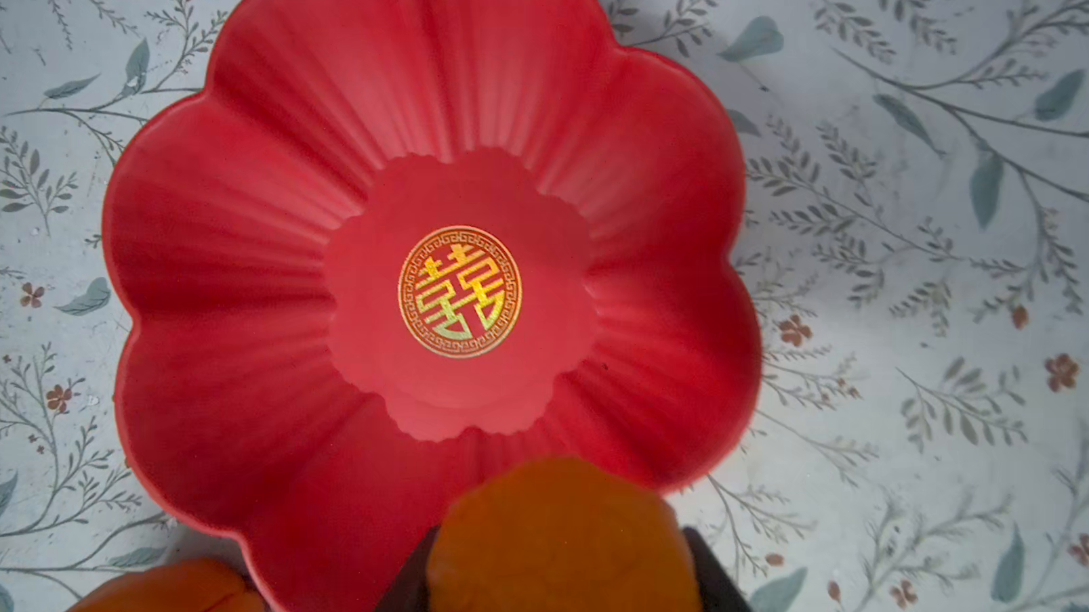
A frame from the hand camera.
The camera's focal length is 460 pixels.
(1) From the camera's point of view, is the orange fruit near (559, 567) or the gold emblem farther away?
Solution: the gold emblem
(2) I need the width of the gold emblem. Give it in cm. No need to be exact.
Solution: 6 cm
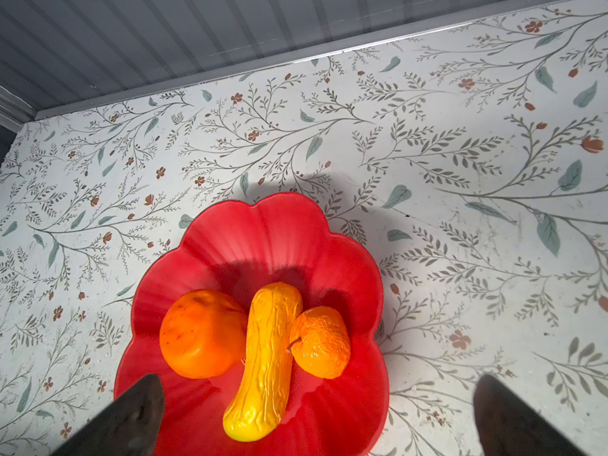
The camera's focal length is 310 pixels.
(3) From the camera's point of view, is the red bowl or the orange fruit near (204, 322) farther away?
Solution: the red bowl
(4) I need the width of the orange fruit near (204, 322). Give it in cm. No need to be exact.
Solution: 7 cm
